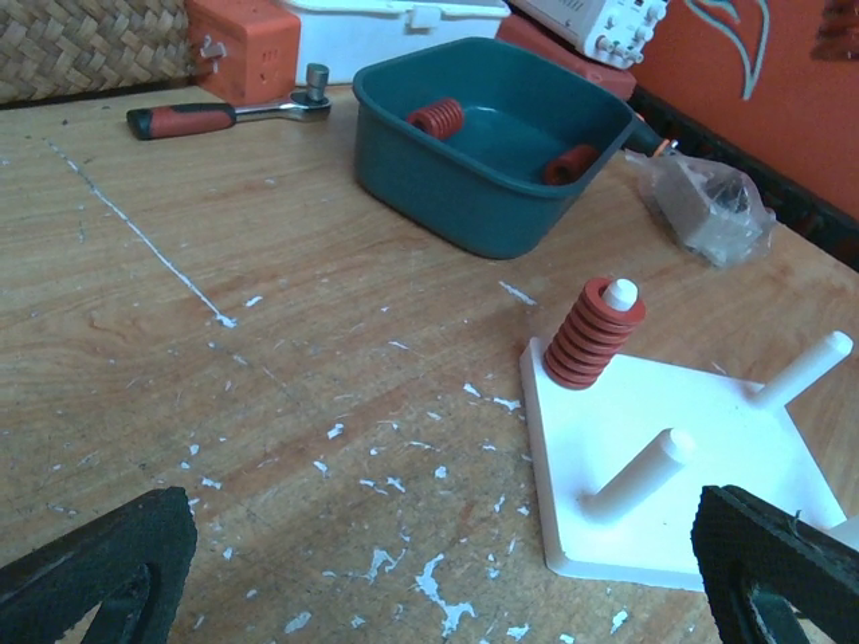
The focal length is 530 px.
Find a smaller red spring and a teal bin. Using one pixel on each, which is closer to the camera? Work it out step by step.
Smaller red spring: pixel (595, 329), depth ≈ 24.0 cm
Teal bin: pixel (473, 187), depth ≈ 30.4 cm
Comparison: 24.0 < 30.4
Closer: smaller red spring
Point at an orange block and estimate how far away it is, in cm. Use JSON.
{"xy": [248, 36], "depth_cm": 35.4}
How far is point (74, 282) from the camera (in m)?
0.242
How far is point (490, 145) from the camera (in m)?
0.461
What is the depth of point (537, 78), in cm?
47.7
